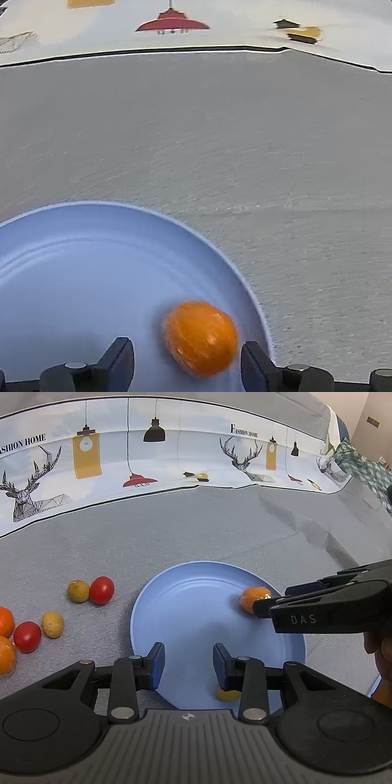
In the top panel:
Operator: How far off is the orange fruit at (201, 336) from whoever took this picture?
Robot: 7.5 inches.
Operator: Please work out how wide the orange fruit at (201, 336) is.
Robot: 1.6 inches.
